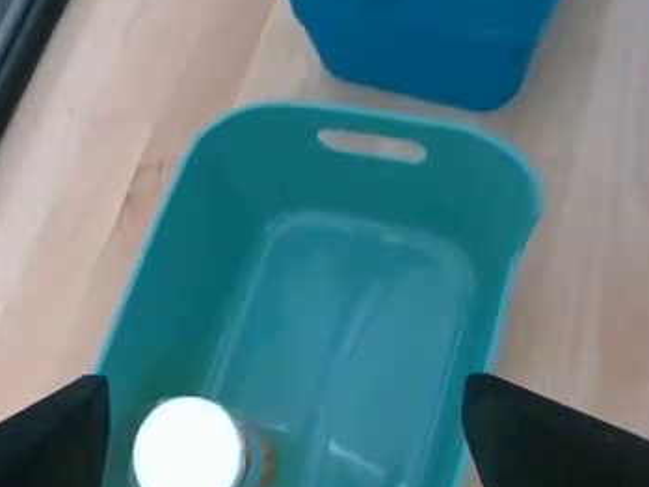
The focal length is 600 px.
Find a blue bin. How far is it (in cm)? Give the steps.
Position in the image: (423, 25)
Endpoints: (309, 35), (542, 35)
Apparent size = 542 - 309 = 233 px
True size: about 11.1 cm
Depth = focal length * true size / apparent size = 600 * 11.1 / 233 = 28.6 cm
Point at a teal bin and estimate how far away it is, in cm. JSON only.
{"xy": [315, 303], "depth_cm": 30.6}
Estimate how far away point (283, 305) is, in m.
0.310
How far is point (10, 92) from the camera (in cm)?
41.3
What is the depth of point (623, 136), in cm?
29.0
